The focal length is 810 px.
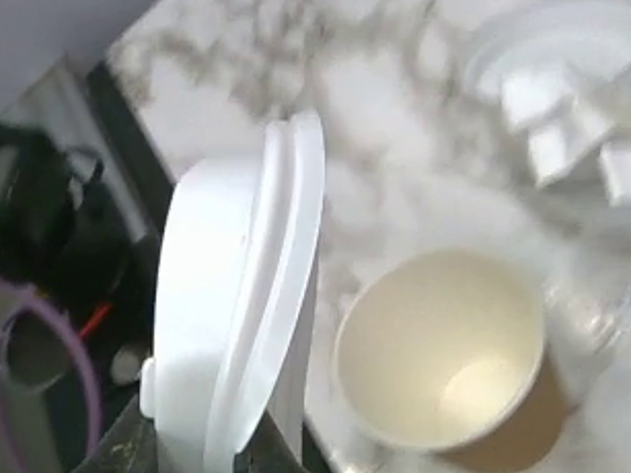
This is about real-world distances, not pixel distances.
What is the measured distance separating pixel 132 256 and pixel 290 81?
16.6cm

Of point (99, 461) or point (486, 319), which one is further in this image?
point (486, 319)

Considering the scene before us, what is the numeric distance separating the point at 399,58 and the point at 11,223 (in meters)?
0.265

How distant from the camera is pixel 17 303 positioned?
2.007 ft

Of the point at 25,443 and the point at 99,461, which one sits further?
the point at 25,443

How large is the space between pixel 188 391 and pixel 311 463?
324 mm

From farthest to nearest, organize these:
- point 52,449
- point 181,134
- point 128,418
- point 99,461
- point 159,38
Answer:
point 159,38, point 181,134, point 52,449, point 128,418, point 99,461

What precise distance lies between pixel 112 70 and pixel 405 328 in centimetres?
45.3

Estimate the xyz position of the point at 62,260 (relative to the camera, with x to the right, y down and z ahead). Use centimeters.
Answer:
(-16.5, 1.5, 51.3)

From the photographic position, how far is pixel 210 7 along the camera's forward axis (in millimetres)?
676

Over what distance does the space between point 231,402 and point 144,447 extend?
0.014 metres

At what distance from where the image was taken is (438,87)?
50.7 cm

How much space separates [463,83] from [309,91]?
0.373 ft

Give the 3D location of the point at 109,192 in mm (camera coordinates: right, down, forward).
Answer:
(-159, -34, 615)

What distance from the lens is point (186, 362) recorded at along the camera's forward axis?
0.117 meters

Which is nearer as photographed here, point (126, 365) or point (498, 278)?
point (498, 278)

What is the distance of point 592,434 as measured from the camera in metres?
0.362

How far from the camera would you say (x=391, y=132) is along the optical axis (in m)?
0.508

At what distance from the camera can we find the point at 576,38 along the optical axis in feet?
1.395

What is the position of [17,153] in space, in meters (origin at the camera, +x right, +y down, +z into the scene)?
(-0.178, -0.050, 0.472)

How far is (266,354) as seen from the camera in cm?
11.6

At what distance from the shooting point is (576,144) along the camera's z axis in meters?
0.214

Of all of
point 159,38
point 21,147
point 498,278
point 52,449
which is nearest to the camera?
point 498,278
